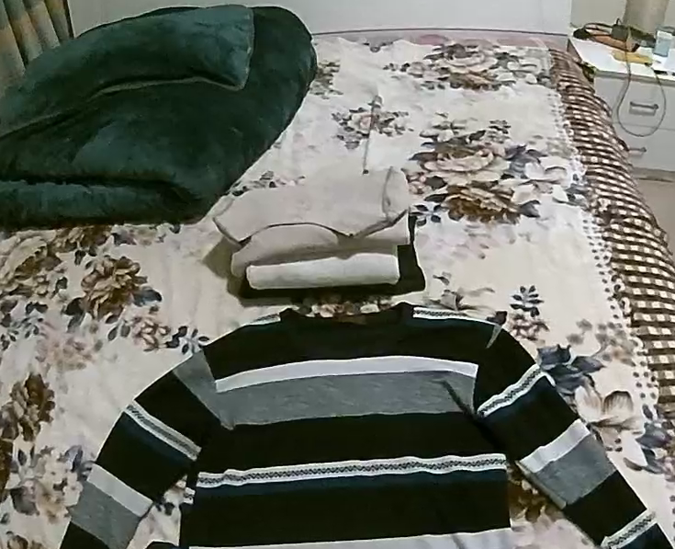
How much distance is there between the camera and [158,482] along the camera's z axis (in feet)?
2.513

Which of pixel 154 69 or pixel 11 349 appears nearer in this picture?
pixel 11 349

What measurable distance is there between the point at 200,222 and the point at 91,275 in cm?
25.6

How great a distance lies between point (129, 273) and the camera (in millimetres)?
1088

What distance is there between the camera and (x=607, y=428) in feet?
2.382

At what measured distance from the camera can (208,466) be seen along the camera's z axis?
2.538ft

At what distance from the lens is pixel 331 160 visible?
1282 mm

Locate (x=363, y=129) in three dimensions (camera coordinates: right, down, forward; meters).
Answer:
(0.055, -0.361, 1.363)

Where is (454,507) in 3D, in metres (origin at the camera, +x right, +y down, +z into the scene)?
(0.151, 0.306, 0.685)

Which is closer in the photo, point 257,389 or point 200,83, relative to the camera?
point 257,389

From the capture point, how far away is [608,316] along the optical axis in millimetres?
866

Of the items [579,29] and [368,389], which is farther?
[579,29]

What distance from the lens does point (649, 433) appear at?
709mm

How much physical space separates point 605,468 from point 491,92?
1093 millimetres

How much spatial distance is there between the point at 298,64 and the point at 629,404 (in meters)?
1.231

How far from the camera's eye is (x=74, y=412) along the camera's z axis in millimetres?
873

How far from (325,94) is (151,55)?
1.608 ft

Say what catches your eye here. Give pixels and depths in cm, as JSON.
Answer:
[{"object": "nightstand", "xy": [645, 95], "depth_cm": 160.7}]
